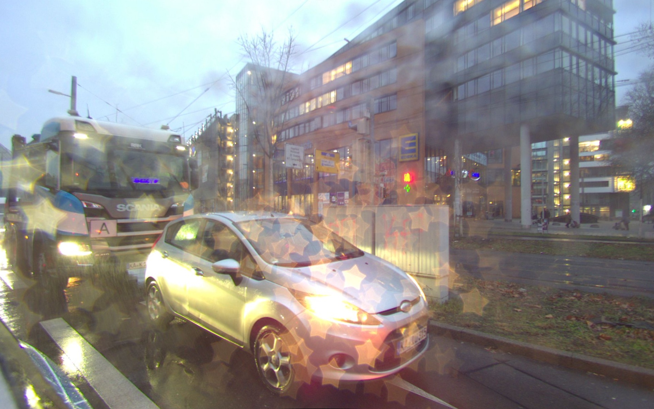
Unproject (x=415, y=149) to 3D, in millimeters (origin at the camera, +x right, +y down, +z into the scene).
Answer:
(10719, -6011, 38771)

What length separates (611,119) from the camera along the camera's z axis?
2883 cm

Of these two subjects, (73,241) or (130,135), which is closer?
(73,241)

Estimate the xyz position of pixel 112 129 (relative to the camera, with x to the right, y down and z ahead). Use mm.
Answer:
(-3773, -1288, 6116)

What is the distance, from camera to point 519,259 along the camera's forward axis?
37.5 feet

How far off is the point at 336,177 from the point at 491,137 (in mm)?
18986

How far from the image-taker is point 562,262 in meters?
10.7

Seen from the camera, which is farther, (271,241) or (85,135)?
(85,135)

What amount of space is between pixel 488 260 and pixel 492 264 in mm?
710

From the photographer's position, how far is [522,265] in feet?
32.8

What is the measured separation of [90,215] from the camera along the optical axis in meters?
5.75

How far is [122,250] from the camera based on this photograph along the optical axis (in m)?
5.97

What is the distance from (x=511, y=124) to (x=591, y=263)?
26.9 meters

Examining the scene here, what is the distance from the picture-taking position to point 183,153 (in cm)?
753

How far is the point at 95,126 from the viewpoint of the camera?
598 cm

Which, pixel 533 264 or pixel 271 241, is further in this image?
pixel 533 264

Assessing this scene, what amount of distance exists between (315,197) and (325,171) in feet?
59.3

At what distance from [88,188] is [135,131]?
1329 mm

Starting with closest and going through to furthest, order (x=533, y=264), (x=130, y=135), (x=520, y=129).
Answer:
(x=130, y=135)
(x=533, y=264)
(x=520, y=129)

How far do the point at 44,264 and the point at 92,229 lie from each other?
1.06 m

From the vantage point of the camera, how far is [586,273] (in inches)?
347

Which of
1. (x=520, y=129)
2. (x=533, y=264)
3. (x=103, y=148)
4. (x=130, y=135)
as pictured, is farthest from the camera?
(x=520, y=129)

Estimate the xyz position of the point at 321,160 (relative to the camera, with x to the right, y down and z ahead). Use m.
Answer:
(-0.07, -4.03, 32.93)
